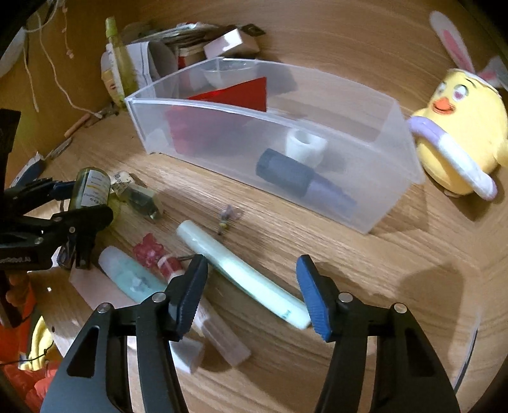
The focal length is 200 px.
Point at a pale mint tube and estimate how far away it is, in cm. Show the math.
Pixel: (241, 273)
Endpoints: (236, 286), (251, 266)
Size in pixels = sqrt((251 - 236)**2 + (286 - 266)**2) = 25 px
Physical size ~ 1.5 cm
Distance from the camera = focal length * physical size / size in pixels = 200 * 1.5 / 25 = 12.0 cm
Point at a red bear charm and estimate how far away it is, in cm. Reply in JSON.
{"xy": [149, 251], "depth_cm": 13.4}
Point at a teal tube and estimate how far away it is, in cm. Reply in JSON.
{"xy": [133, 280], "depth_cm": 11.1}
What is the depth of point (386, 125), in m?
0.17
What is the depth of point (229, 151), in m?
0.15
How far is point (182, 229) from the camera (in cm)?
13.6
